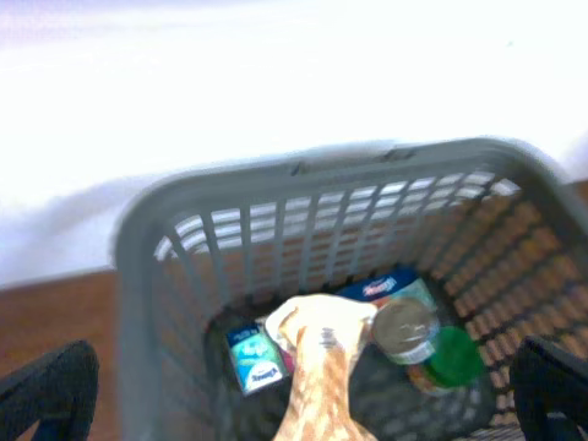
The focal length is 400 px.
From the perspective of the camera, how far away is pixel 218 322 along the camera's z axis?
0.523 m

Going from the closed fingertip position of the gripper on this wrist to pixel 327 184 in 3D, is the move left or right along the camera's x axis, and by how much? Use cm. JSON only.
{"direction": "right", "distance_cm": 2.9}

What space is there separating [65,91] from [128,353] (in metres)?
0.238

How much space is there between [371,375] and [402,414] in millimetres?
59

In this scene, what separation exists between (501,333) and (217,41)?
0.463 metres

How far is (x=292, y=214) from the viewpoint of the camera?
417 millimetres

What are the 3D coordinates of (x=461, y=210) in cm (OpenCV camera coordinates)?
(21.0, -1.3, 48.6)

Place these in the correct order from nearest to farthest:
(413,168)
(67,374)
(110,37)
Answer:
(67,374), (110,37), (413,168)

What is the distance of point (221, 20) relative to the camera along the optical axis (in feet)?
1.136

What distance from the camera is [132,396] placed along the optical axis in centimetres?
25.7

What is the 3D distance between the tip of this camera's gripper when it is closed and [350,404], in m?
0.447

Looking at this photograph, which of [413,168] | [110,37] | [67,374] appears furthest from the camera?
[413,168]

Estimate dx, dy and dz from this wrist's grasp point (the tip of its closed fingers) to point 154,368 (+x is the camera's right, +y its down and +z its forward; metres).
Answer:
(-0.099, 0.067, 0.181)

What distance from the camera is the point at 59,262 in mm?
560

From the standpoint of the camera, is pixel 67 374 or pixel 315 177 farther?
pixel 315 177

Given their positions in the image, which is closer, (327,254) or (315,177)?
(315,177)

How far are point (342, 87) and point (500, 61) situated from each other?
201mm

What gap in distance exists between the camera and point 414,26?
394 millimetres

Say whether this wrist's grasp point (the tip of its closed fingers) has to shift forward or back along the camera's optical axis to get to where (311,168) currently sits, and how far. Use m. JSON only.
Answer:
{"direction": "forward", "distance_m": 0.291}

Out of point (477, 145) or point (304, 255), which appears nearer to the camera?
point (477, 145)

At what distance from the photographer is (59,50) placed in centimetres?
33.2

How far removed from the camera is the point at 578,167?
73.7cm

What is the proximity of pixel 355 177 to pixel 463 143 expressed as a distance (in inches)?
5.04

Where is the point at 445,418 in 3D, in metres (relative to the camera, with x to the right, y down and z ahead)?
(0.192, 0.251, 0.489)

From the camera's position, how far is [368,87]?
443 millimetres

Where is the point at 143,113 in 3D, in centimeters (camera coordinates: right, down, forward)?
(-14.6, -10.5, 39.9)

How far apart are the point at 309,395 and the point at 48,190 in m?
0.362
